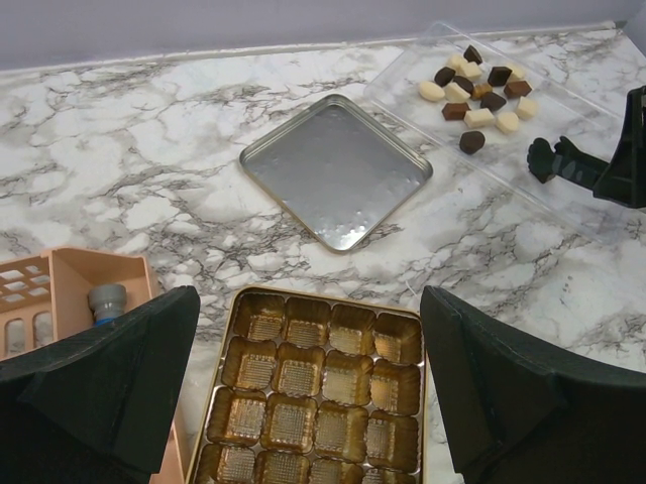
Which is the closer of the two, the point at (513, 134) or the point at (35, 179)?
the point at (35, 179)
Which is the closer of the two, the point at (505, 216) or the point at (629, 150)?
the point at (629, 150)
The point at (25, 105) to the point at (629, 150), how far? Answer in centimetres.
68.2 cm
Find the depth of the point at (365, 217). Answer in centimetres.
47.5 cm
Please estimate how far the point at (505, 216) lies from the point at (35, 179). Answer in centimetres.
56.7 cm
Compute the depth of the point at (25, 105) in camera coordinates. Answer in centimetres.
50.0 cm
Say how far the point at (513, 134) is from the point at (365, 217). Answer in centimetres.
27.3 cm
